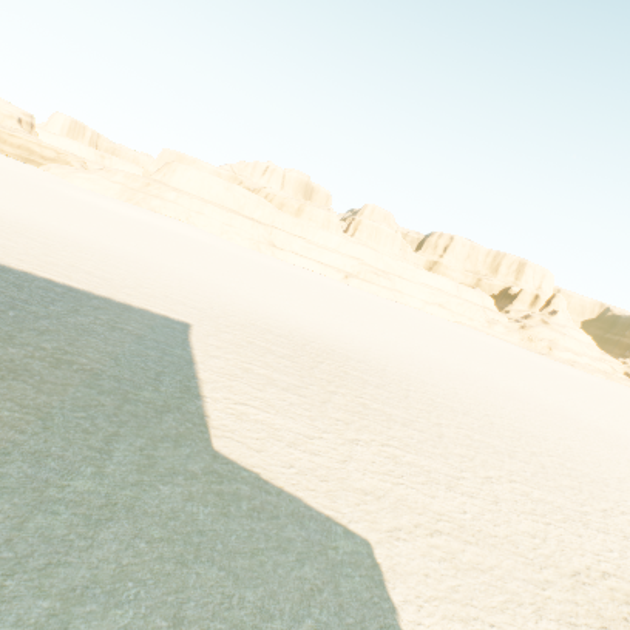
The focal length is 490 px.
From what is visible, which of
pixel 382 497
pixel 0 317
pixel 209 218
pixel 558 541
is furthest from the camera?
pixel 209 218

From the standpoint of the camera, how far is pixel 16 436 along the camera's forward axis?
7965 millimetres

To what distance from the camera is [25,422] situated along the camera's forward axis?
8415mm

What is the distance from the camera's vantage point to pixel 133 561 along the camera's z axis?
6.24m

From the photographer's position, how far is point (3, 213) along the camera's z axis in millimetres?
28645

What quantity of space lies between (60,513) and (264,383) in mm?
7908

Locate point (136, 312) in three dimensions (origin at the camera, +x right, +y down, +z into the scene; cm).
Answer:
(-568, -20, 1733)

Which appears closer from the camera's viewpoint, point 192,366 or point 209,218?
point 192,366

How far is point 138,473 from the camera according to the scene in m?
8.01

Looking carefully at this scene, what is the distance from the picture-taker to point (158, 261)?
31.6 metres

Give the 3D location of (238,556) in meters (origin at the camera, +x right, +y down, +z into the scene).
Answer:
(-0.88, 2.96, 6.86)

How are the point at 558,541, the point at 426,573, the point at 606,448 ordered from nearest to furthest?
1. the point at 426,573
2. the point at 558,541
3. the point at 606,448

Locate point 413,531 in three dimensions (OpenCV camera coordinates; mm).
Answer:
(1744, 3651, 8871)

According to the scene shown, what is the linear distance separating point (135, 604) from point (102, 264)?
20.4 m

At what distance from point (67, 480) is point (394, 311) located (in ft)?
203

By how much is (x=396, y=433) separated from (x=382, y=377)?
6.78m

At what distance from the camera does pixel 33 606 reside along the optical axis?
5.32m

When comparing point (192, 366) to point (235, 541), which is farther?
point (192, 366)

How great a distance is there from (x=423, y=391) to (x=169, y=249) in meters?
27.3

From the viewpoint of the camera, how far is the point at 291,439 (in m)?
11.1

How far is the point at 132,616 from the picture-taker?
18.1 feet

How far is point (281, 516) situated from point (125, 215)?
58.8 meters

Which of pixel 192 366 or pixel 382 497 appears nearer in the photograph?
pixel 382 497
